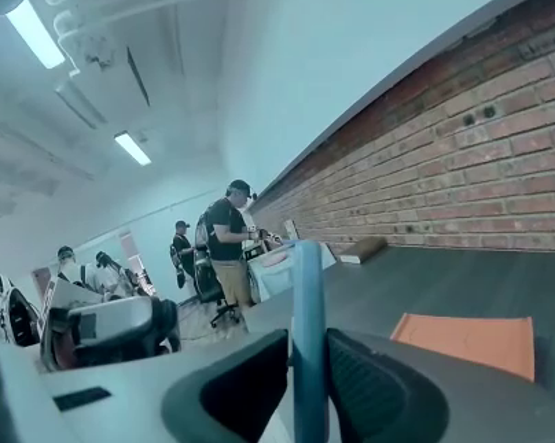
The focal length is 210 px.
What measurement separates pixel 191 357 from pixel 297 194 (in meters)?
1.839

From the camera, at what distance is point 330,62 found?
73.4 centimetres

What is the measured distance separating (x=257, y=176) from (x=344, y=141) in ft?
4.907

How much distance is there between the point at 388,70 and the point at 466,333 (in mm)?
742

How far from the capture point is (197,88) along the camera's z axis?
8.430ft

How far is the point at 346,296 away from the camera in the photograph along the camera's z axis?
0.693m

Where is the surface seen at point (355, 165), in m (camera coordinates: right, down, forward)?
(0.406, -0.305, 1.033)

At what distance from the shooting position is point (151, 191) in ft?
13.836

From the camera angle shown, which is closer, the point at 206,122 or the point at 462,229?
the point at 462,229

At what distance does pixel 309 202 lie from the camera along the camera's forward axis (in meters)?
1.695

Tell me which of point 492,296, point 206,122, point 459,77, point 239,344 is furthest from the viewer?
point 206,122

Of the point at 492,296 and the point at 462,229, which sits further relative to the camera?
the point at 462,229

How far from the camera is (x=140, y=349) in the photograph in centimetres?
12.4

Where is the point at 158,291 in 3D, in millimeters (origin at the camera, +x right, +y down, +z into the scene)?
(-2686, 1521, 4266)

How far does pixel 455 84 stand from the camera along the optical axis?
0.433m

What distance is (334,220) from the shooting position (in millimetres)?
1427

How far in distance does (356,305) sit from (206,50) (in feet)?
9.117

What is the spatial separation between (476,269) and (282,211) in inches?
83.11

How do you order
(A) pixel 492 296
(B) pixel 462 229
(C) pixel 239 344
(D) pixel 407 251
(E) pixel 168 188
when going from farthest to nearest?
(E) pixel 168 188 > (D) pixel 407 251 > (B) pixel 462 229 > (A) pixel 492 296 > (C) pixel 239 344

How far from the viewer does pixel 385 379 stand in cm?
5.5

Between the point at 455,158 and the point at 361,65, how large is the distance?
0.465m

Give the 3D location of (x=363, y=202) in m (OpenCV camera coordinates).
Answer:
(0.470, -0.110, 1.075)
